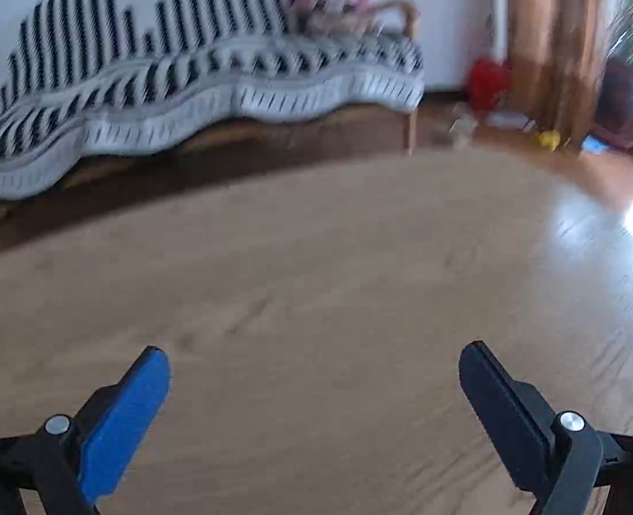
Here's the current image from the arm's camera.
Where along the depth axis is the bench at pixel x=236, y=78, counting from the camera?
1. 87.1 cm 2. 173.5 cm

1.

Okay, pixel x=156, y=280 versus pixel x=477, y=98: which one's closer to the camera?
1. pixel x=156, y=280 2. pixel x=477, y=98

1.

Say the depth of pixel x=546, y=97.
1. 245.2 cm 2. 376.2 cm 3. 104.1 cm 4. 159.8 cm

4.

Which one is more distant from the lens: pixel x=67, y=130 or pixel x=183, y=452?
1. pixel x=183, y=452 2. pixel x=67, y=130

2.

